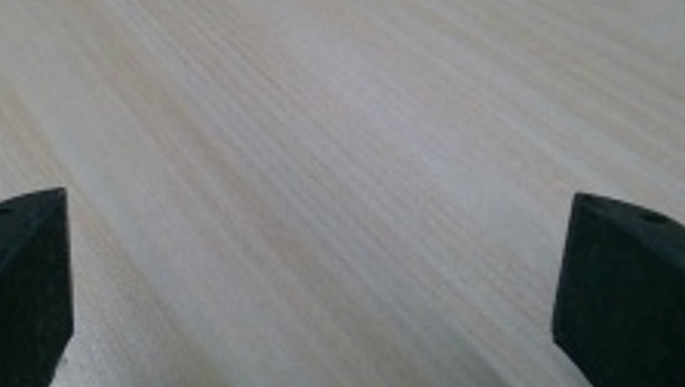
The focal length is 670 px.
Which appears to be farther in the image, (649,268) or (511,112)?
(511,112)

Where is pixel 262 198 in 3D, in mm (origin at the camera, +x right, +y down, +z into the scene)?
(-17, 1, 137)

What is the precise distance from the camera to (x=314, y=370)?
0.387 ft

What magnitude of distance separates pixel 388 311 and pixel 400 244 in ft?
0.05

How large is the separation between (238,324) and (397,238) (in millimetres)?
35

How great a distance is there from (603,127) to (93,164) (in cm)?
10.9

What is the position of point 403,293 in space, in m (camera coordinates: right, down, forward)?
(0.011, 0.018, 0.126)

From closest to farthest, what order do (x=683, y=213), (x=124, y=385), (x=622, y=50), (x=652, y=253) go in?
(x=652, y=253) < (x=124, y=385) < (x=683, y=213) < (x=622, y=50)

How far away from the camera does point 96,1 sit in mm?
170

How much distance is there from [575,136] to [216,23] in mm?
88

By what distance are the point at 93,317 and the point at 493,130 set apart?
9.0cm

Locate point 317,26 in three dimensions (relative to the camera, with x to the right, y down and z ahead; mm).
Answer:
(-7, -41, 164)

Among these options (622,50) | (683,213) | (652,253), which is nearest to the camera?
(652,253)

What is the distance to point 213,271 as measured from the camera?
0.418ft

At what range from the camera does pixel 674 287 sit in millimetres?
79

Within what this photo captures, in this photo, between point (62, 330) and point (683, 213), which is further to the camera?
point (683, 213)

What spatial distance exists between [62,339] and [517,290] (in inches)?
3.15

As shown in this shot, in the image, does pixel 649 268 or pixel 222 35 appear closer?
pixel 649 268

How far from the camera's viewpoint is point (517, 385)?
11.8 centimetres

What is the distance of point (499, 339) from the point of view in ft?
0.40

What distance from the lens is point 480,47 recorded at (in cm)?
16.0

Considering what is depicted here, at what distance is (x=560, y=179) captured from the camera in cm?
14.1

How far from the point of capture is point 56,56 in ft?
0.52
